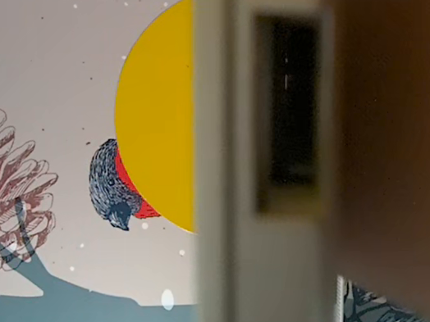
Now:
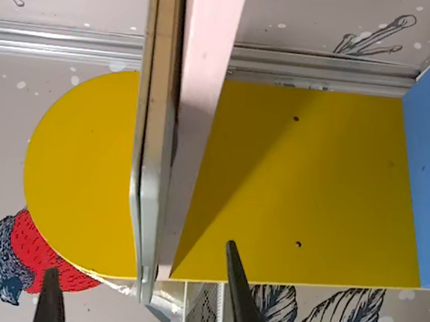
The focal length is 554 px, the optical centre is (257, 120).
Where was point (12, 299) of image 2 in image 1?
[122, 224]
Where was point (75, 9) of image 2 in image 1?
out of view
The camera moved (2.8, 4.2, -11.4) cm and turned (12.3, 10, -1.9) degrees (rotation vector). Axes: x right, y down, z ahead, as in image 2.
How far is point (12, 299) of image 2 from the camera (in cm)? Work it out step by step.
Match in image 1: (122, 224)
Lens distortion: small, but non-square pixels can throw off triangulation
Depth ≈ 78.2 cm
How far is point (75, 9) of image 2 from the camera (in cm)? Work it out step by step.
Match in image 1: out of view, so can't triangulate
Depth ≈ 83.0 cm
